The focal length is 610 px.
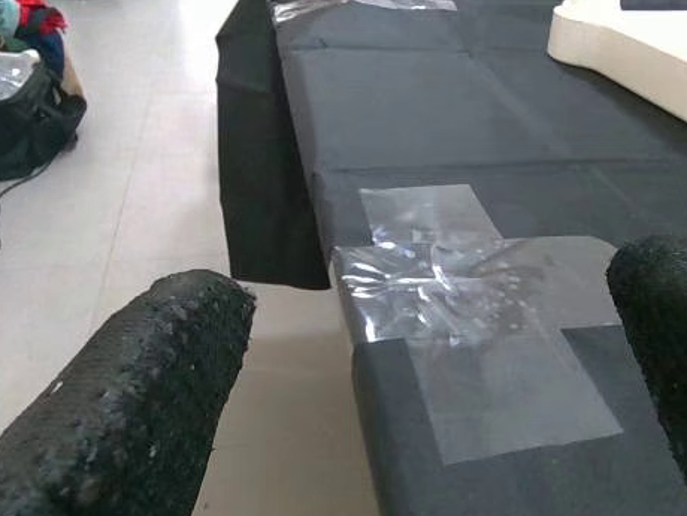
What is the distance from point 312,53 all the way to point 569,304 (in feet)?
1.02

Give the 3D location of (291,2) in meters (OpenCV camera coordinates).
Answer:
(-0.048, -0.244, 0.582)

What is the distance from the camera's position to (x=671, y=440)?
0.281 feet

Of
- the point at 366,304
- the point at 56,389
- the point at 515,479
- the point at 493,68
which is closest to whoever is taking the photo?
the point at 56,389

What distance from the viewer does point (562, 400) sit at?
0.18 meters

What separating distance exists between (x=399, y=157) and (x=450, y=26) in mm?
273

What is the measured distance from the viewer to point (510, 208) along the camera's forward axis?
0.28m

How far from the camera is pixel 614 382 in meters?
0.19

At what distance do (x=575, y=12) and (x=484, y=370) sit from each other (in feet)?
1.27

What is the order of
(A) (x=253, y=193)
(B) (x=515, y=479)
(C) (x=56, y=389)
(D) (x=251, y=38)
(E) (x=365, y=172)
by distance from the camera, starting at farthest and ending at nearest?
1. (A) (x=253, y=193)
2. (D) (x=251, y=38)
3. (E) (x=365, y=172)
4. (B) (x=515, y=479)
5. (C) (x=56, y=389)

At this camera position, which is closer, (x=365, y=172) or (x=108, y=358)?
(x=108, y=358)

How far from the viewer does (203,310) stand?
0.296ft

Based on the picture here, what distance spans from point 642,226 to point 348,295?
0.14m

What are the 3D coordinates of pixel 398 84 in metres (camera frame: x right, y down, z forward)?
(0.037, -0.117, 0.408)

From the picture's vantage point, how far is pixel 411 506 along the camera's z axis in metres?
0.16

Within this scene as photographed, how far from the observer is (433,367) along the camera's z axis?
0.20m

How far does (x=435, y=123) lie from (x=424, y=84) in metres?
0.06

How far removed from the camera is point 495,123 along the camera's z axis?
0.36 metres

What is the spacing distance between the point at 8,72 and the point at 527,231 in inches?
72.69

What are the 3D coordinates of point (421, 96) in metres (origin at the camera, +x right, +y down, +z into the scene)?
(0.052, -0.105, 0.394)

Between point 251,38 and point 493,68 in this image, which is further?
point 251,38

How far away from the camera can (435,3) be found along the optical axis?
599 mm
